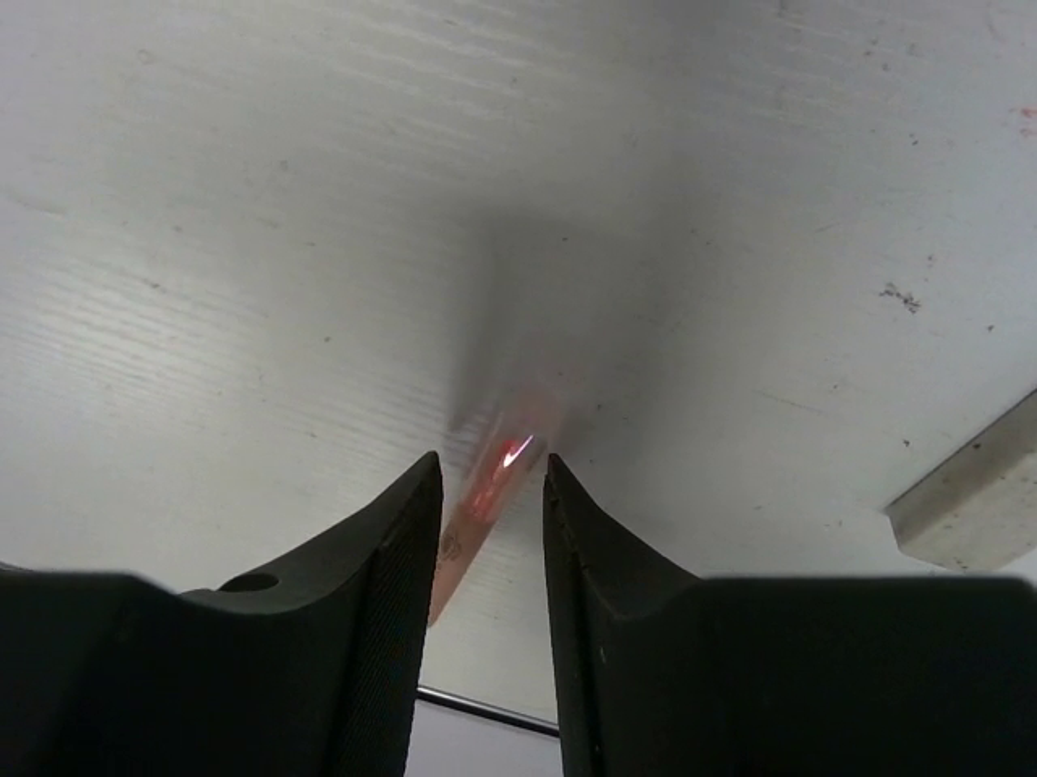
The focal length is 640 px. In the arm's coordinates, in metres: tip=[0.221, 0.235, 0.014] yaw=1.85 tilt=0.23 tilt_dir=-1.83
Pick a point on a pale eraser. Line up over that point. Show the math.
Pale eraser: at (964, 496)
Spot straight below the gripper: (496, 454)
Gap right in the image ≈ 0.094 m
Gap up in the image ≈ 0.019 m (measured parallel to the ground, though from here the point appears below the landing spot)
Image right, in the arm's axes = (cos(yaw), sin(yaw)) = (cos(1.85), sin(1.85)) = (-0.276, 0.961)
Image up, in the arm's axes = (-sin(yaw), cos(yaw)) = (-0.961, -0.276)
Move = gap right × image right + gap up × image up = 0.094 × (-0.276, 0.961) + 0.019 × (-0.961, -0.276) = (-0.044, 0.085) m
New position = tip + move = (0.221, 0.235) + (-0.044, 0.085) = (0.177, 0.320) m
Distance to move = √((-0.044)² + 0.085²) = 0.096 m
Lined up before moving (within 0.02 m)? 0.096 ≥ 0.02, so no
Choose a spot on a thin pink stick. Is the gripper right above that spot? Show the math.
Thin pink stick: at (470, 534)
Spot straight below the gripper: (496, 454)
Gap right in the image ≈ -0.009 m
Gap up in the image ≈ -0.038 m
Image right, in the arm's axes = (cos(yaw), sin(yaw)) = (cos(1.85), sin(1.85)) = (-0.276, 0.961)
Image up, in the arm's axes = (-sin(yaw), cos(yaw)) = (-0.961, -0.276)
Move = gap right × image right + gap up × image up = -0.009 × (-0.276, 0.961) + (-0.038) × (-0.961, -0.276) = (0.039, 0.002) m
New position = tip + move = (0.221, 0.235) + (0.039, 0.002) = (0.260, 0.237) m
Distance to move = √(0.039² + 0.002²) = 0.039 m
Lined up (within 0.02 m)? 0.039 ≥ 0.02, so no
